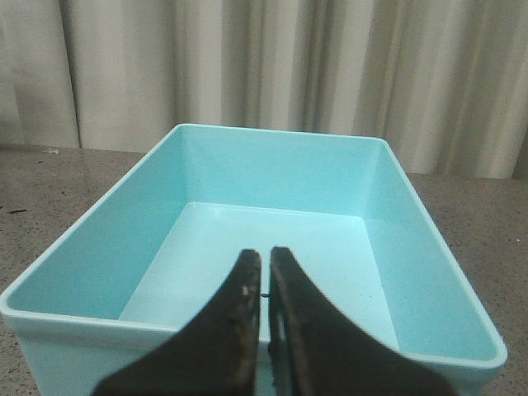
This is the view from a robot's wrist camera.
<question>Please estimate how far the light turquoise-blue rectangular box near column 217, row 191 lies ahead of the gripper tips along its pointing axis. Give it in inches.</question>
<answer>About 14.0 inches.</answer>
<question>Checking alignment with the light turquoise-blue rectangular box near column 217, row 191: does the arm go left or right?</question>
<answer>Left for the light turquoise-blue rectangular box near column 217, row 191.</answer>
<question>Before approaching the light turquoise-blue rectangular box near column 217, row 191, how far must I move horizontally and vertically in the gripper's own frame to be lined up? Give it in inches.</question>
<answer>Shift 2.0 inches to the left and 4.4 inches down.</answer>
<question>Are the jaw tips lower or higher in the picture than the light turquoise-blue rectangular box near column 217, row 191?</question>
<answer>In the picture, the jaw tips appear lower than the light turquoise-blue rectangular box near column 217, row 191.</answer>
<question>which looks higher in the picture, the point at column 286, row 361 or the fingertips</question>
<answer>The fingertips are higher in the picture.</answer>
